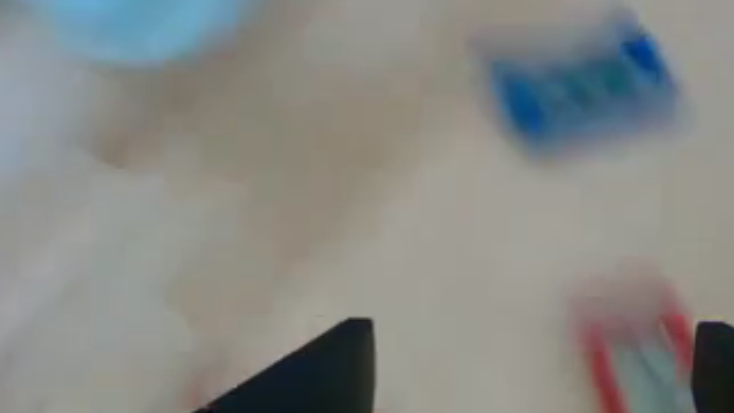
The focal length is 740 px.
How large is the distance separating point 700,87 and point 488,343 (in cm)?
13.7

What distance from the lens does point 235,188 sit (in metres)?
0.31

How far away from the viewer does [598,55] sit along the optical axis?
0.995 ft

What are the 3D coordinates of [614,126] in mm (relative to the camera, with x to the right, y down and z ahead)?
(100, -32, 288)

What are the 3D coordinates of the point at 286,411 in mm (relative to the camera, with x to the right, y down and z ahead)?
(-8, 21, 75)

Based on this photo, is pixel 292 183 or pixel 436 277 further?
pixel 292 183

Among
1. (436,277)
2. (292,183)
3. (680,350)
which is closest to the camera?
(680,350)

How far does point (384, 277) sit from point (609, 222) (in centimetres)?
8.8

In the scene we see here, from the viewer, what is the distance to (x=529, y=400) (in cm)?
24.9

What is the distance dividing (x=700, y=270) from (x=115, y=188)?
235 mm

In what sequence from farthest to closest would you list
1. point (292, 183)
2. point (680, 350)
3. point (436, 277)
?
point (292, 183) → point (436, 277) → point (680, 350)

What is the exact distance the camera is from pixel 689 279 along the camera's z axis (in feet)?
0.84

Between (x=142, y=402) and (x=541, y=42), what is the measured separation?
0.698 feet

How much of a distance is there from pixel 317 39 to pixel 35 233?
0.14 m

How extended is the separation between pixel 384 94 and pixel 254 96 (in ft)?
0.19

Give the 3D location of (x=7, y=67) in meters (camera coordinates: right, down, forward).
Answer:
(-0.161, -0.063, 0.359)

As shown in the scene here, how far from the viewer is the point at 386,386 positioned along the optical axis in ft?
0.86

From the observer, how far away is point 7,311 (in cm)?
30.4

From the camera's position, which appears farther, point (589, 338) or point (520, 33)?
point (520, 33)

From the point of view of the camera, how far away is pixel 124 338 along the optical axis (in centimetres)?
28.9

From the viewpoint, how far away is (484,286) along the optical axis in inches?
10.63

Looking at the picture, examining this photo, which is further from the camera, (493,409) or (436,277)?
(436,277)

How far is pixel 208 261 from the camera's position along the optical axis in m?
0.30
